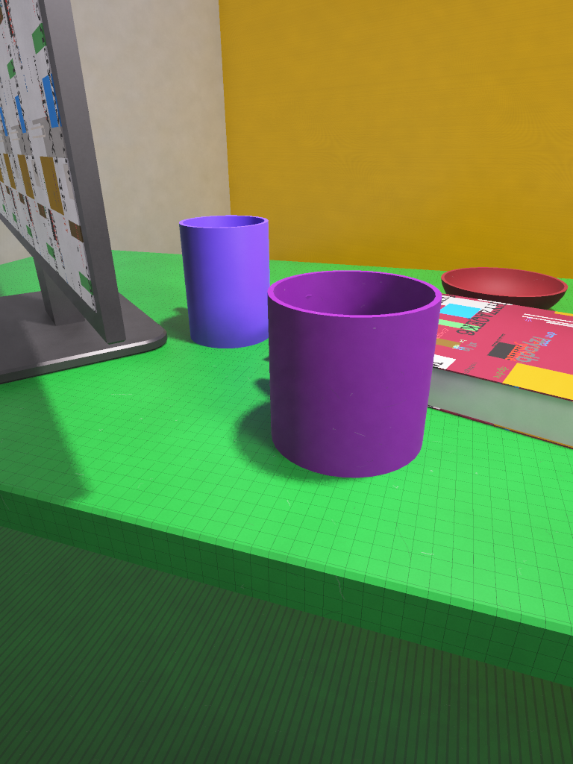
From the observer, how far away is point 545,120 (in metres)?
2.650

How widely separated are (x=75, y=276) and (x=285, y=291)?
0.353 feet

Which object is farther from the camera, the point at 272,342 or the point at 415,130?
the point at 415,130

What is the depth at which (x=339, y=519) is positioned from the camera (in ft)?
0.722

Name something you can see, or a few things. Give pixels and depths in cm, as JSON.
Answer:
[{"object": "bowl", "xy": [505, 286], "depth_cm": 51.6}]

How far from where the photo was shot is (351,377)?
0.732 feet

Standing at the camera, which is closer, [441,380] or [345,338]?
[345,338]

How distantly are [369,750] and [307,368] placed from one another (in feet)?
3.507

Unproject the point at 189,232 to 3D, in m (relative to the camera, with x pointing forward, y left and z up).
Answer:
(0.374, 0.074, 0.115)

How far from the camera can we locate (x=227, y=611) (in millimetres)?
1273

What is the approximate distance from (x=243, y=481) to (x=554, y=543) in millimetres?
142

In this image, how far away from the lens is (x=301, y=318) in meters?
0.220

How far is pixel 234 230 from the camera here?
14.45 inches

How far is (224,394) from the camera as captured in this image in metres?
0.332

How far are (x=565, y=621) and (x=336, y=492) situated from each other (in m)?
0.104

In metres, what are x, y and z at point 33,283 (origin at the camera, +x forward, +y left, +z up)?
(0.606, 0.315, 0.122)

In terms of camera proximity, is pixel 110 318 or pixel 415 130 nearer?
pixel 110 318

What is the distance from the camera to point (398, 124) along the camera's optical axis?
320.2cm
